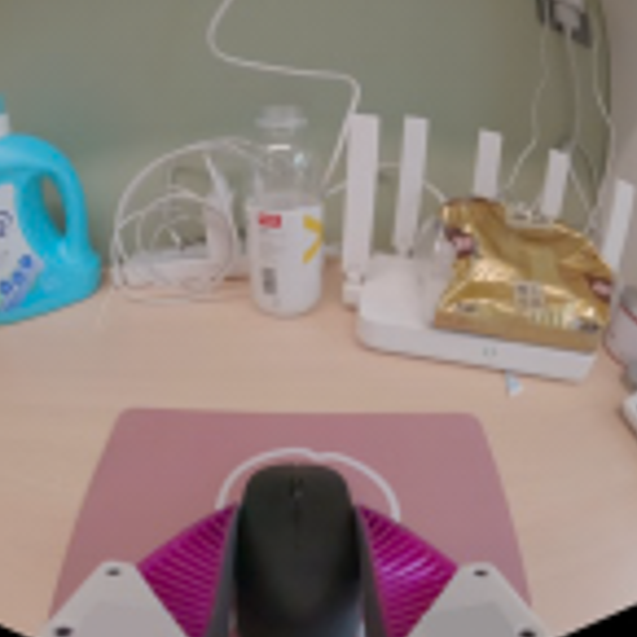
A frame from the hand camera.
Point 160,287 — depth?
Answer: Roughly 40.0 centimeters.
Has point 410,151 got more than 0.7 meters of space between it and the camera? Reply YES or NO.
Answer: NO
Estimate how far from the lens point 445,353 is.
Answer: Around 29.8 centimeters.
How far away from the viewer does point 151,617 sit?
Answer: Point 151,617 sits about 6.4 centimeters away.
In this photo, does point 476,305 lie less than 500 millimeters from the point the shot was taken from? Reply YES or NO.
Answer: YES
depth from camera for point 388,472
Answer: Depth: 21.6 centimeters.
